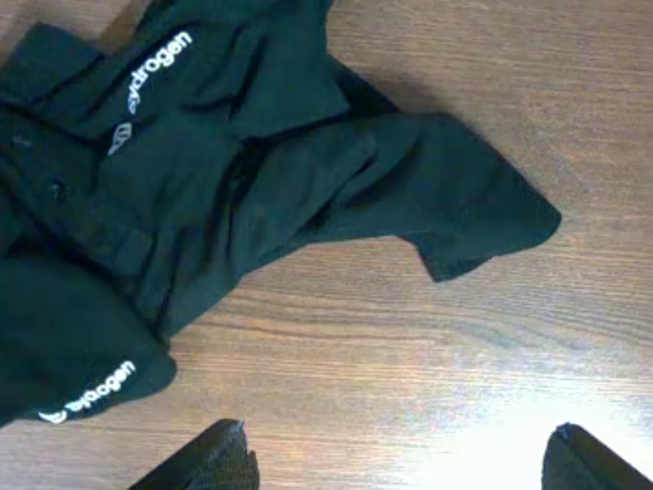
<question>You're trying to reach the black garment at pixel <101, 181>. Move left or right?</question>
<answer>Left.</answer>
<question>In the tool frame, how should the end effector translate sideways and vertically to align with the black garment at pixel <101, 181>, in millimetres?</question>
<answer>Left: 184 millimeters, down: 49 millimeters.</answer>
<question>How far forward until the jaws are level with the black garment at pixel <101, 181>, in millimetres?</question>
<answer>Roughly 270 millimeters.</answer>
